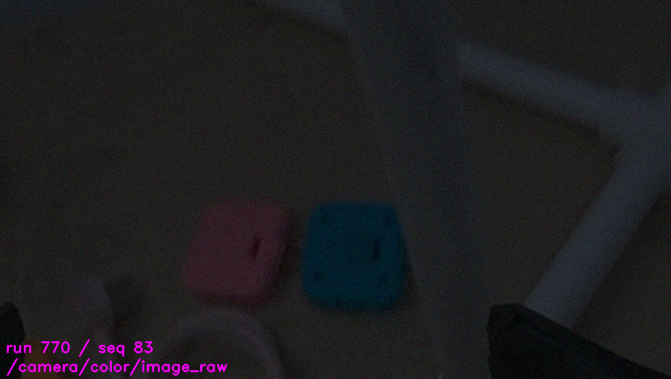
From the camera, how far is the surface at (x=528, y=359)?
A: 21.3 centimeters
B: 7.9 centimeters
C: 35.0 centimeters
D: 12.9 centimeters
D: 12.9 centimeters
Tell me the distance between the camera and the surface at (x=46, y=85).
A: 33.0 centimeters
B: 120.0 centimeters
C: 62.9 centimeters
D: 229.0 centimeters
C: 62.9 centimeters
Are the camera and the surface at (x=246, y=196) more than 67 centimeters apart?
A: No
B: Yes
A: No
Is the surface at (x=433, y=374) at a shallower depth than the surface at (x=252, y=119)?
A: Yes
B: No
A: Yes
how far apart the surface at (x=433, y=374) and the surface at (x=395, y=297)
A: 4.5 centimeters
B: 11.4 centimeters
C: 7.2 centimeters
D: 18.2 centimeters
A: 4.5 centimeters
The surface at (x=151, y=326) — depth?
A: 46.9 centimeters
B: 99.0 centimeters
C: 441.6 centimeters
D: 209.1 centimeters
A: 46.9 centimeters
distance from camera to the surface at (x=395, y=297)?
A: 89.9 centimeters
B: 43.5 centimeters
B: 43.5 centimeters
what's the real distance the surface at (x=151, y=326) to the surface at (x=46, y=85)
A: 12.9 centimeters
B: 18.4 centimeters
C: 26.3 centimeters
C: 26.3 centimeters
